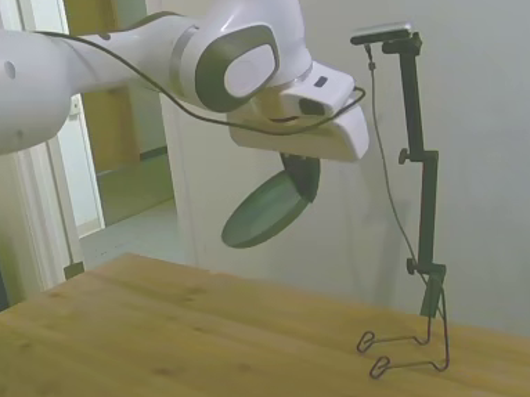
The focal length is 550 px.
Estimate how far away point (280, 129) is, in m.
0.722
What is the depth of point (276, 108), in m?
0.665
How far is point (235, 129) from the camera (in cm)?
77.3
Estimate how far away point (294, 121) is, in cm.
68.8
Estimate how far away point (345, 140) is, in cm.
66.2
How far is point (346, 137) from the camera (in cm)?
65.6
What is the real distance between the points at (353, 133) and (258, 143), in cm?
15.2
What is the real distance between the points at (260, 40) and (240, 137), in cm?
22.0
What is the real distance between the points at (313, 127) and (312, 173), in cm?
8.9
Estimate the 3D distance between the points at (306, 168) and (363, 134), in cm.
10.5
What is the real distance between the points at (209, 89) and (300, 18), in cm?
14.4
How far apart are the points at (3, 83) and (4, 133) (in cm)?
4.1
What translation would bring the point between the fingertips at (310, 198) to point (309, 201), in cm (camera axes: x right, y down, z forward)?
-0.4, 0.4, -1.1
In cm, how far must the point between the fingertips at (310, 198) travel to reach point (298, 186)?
3.5
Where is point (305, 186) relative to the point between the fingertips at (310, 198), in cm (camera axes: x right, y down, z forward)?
-1.3, -1.8, -2.9
